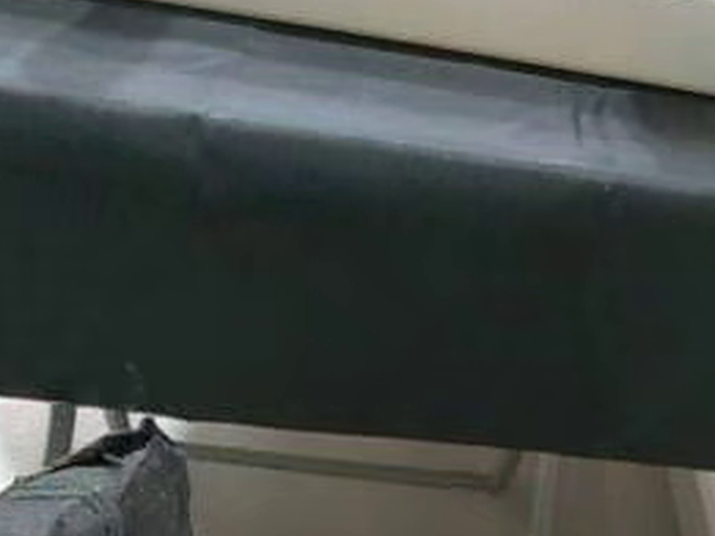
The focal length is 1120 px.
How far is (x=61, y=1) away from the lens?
1.334 ft

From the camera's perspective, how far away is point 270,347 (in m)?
0.35

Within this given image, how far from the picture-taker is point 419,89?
374 millimetres

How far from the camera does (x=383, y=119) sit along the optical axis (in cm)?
34.8

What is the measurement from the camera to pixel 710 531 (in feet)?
3.48

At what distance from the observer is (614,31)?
408 mm

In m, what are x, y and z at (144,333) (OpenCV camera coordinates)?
(-0.066, 0.021, 0.356)

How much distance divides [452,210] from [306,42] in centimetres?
9.6

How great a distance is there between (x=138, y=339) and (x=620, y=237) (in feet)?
0.50

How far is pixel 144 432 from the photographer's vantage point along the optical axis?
4.04 inches

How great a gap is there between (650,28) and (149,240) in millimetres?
196

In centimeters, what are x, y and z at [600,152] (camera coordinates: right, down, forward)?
(7.7, -3.6, 35.2)

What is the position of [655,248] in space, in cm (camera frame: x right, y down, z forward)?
(9.3, -0.6, 34.3)

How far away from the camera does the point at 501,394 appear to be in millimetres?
361

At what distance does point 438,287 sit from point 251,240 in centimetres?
5.8

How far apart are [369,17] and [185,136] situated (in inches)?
4.28

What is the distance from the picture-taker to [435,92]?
0.37 meters

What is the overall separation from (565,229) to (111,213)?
136 millimetres
